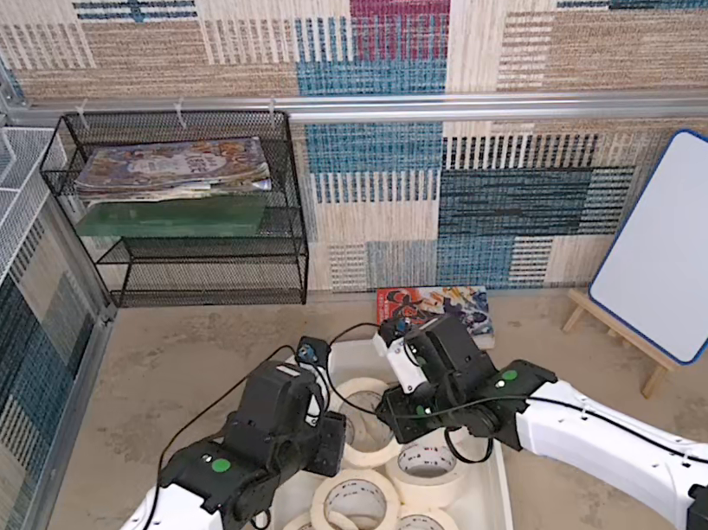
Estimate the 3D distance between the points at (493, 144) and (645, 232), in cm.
27.9
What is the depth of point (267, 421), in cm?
59.6
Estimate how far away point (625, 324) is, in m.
1.075
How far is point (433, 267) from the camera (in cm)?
124.0
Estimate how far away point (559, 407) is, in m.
0.605
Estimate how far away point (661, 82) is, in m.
0.969
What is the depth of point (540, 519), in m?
0.949
